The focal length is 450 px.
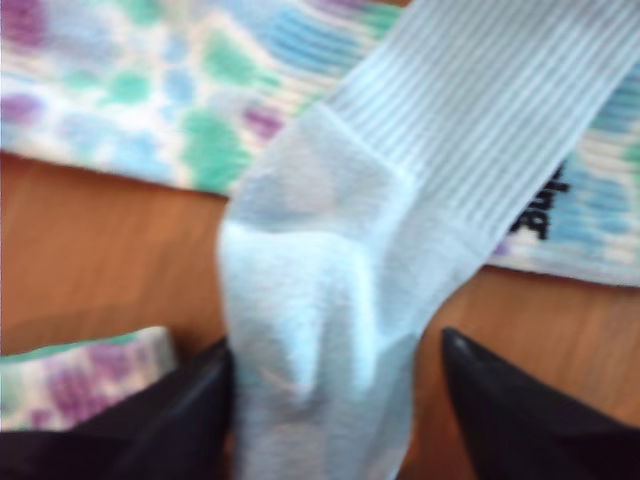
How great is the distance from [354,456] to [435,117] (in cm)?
9.6

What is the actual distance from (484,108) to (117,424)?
4.75 inches

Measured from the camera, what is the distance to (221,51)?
0.145 metres

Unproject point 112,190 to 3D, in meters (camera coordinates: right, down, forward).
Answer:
(-0.070, -0.018, 0.148)

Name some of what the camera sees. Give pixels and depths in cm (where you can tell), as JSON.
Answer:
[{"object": "tie-dye sock", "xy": [150, 90]}, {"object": "plain light blue sock", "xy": [340, 299], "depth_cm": 11.1}]

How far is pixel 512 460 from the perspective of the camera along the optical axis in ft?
0.298

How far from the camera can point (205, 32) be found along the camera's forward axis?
0.471 ft

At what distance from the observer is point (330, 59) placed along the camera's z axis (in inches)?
5.67

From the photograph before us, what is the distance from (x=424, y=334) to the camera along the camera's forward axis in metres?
0.135

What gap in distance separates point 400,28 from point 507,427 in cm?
11.6

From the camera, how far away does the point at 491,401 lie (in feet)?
0.323

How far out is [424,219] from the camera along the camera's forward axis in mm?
125

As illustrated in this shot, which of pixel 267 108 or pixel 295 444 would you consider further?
pixel 267 108

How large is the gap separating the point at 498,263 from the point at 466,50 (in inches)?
2.55

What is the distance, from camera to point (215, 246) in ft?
0.470

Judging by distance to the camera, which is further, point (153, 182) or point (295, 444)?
point (153, 182)

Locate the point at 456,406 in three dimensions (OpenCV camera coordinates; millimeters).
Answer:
(34, 42, 119)
